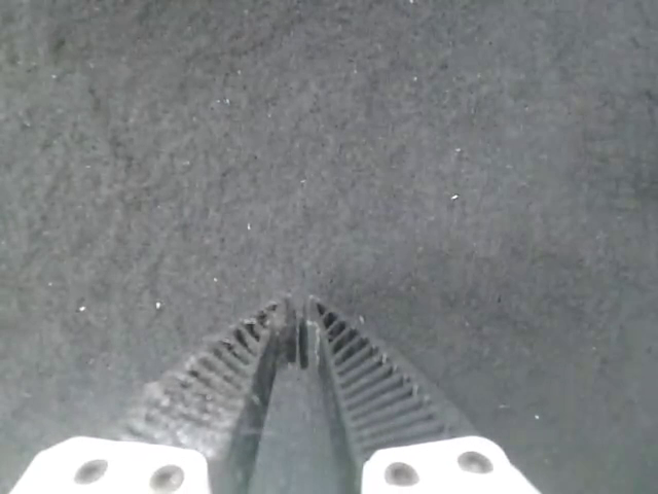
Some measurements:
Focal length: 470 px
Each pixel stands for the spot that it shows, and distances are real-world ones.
1. Q: distance between the spot at pixel (510, 32) and the spot at pixel (19, 125)? No need to be exact. Don't use digits.
Six inches
2. Say which is more distant from the camera: the spot at pixel (278, 464) or the spot at pixel (78, 466).
The spot at pixel (278, 464)
3. What is the distance between the camera and the spot at pixel (510, 32)? No need to be exact. Don't use digits.
Six inches
4. Camera-to-spot at pixel (19, 125) range? No need to be exact. Don't use digits.
Six inches
5. Tell me how far into the scene the spot at pixel (71, 213) sits, measured from the camera. No need to be exact. Don't use digits.
Six inches
6. Depth estimate for the spot at pixel (120, 42), please. No need to be exact. Don't use digits.
Six inches
7. How far off is the spot at pixel (77, 252) from whoever took this picture? No need to be exact. Don't use digits.
Six inches
